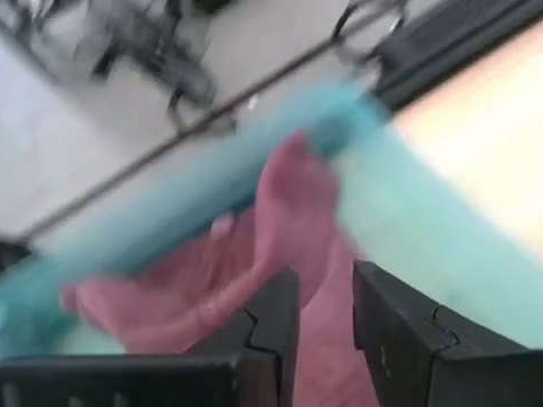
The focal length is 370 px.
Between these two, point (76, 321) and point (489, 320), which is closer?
point (489, 320)

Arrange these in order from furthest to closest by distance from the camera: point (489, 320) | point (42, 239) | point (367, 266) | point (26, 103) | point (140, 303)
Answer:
point (26, 103)
point (42, 239)
point (140, 303)
point (489, 320)
point (367, 266)

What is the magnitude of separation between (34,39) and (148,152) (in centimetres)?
110.8

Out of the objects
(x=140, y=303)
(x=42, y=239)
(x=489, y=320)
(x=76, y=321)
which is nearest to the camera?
(x=489, y=320)

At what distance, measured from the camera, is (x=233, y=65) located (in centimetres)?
171.1

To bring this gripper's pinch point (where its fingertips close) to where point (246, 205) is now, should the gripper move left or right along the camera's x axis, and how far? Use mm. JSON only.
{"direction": "left", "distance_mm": 31}

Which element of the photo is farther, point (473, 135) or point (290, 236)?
point (473, 135)

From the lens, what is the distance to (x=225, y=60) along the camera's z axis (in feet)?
5.736

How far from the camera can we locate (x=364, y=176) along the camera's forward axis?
0.766 feet

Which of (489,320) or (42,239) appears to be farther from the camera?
(42,239)

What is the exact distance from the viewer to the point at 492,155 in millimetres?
220

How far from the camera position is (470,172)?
0.719 ft

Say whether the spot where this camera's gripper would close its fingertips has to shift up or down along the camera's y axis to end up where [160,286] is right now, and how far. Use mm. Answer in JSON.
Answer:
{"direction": "down", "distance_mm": 29}

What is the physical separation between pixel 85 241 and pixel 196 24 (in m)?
2.007

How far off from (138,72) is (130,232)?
6.077 ft

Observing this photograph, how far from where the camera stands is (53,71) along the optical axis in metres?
2.020

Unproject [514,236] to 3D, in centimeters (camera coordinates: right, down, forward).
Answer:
(13.3, 1.8, 19.3)

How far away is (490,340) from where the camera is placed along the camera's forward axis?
5.8cm

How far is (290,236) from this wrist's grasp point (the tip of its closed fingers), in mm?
74

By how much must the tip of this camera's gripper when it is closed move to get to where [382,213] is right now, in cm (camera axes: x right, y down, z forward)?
(5.3, -1.4, 11.2)

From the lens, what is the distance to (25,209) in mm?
1603

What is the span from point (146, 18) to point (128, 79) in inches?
21.97

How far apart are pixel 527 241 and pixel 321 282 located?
0.373ft

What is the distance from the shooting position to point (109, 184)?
1.515 m

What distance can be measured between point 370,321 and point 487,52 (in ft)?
0.850

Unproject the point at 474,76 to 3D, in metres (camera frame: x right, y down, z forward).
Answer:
(0.144, -0.090, 0.253)

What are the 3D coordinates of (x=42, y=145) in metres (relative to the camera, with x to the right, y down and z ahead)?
(-1.100, -0.280, 1.805)
